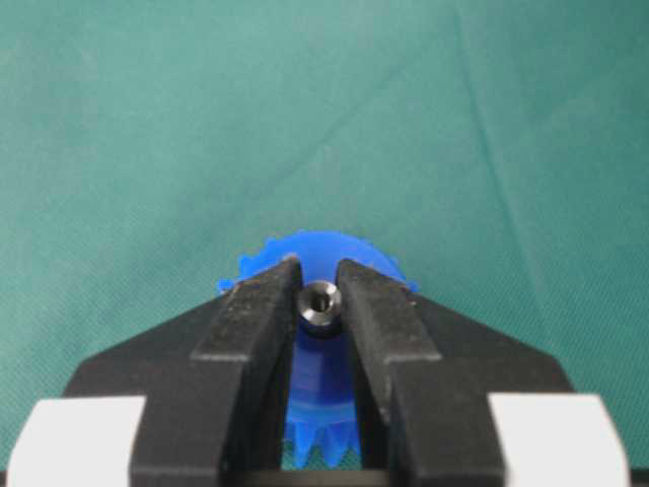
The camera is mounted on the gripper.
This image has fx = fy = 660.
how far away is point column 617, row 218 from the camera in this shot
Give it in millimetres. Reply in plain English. Looks like 243 millimetres.
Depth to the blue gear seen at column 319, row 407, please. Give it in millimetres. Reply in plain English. Maybe 158 millimetres.
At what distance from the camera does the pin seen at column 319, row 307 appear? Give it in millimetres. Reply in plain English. 148 millimetres from the camera.
